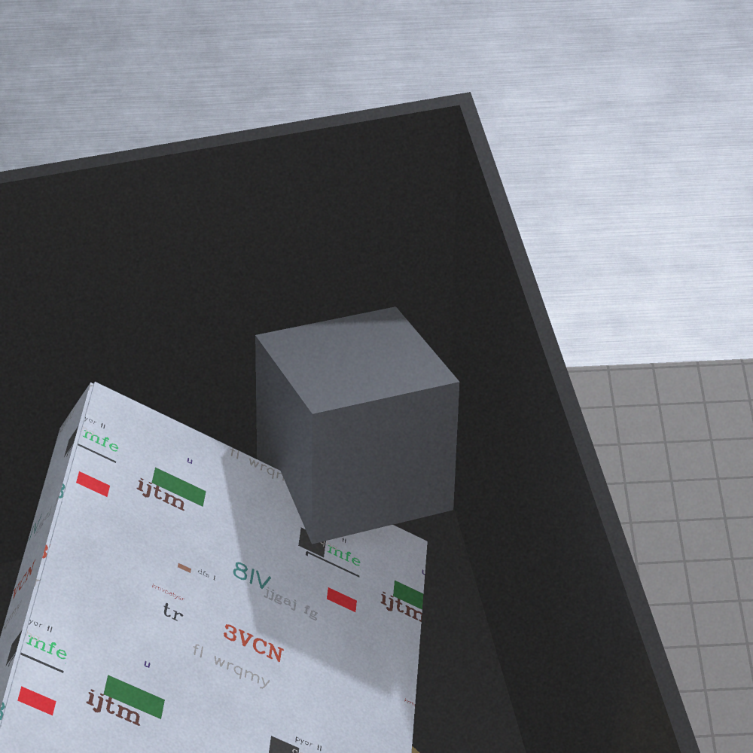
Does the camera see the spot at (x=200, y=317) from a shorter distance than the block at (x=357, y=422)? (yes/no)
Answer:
No.
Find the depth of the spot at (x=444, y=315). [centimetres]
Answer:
76.1cm.
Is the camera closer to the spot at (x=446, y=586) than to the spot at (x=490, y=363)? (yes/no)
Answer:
No.
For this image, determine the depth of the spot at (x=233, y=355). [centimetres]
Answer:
75.2cm.
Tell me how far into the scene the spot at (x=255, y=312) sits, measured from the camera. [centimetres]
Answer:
73.5cm.
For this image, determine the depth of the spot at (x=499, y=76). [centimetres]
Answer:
185.4cm.
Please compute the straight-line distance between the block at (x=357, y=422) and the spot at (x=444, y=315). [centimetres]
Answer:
14.5cm.
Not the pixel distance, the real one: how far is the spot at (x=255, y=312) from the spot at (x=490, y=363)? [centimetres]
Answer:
8.8cm.
